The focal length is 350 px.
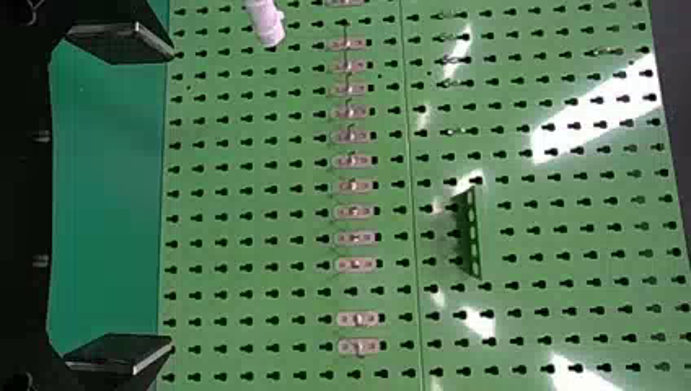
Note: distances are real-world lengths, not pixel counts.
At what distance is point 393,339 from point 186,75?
67.5 centimetres

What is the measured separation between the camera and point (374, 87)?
714 millimetres

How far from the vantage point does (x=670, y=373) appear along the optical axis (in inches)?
24.23

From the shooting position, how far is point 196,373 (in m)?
0.676

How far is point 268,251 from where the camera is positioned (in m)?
0.679

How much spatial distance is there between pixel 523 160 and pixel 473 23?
301 millimetres

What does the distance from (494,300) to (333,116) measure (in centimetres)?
46.7

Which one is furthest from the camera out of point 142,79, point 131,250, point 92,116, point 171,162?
point 171,162

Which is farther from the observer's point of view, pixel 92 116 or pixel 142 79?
pixel 142 79

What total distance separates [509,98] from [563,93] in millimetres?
106

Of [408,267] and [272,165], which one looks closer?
[408,267]

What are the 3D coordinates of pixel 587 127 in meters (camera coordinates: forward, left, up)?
(0.679, -0.468, 0.138)

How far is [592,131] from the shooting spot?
67.7cm

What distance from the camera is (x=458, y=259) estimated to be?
67.5cm

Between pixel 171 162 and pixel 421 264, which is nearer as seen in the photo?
pixel 421 264

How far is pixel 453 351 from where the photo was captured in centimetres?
63.9

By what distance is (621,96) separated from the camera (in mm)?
691

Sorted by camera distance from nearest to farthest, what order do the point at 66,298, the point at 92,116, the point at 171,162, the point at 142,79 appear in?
the point at 66,298, the point at 92,116, the point at 142,79, the point at 171,162

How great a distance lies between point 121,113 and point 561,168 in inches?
31.80

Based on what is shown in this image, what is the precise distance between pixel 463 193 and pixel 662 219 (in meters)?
0.371

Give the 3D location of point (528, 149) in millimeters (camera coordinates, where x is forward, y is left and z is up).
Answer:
(680, -352, 97)

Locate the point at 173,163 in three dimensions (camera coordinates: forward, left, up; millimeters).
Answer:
(712, 353, 71)

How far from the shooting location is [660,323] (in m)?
0.627
